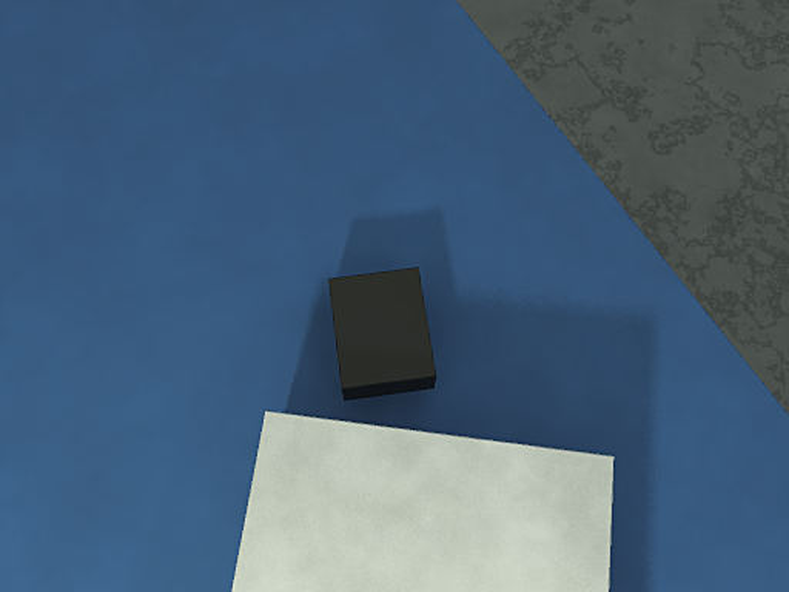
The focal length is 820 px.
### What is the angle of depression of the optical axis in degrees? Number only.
70

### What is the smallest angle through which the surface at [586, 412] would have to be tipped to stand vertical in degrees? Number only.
90

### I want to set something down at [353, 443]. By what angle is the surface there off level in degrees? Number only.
0

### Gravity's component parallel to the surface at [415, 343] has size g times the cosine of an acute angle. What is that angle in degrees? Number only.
90

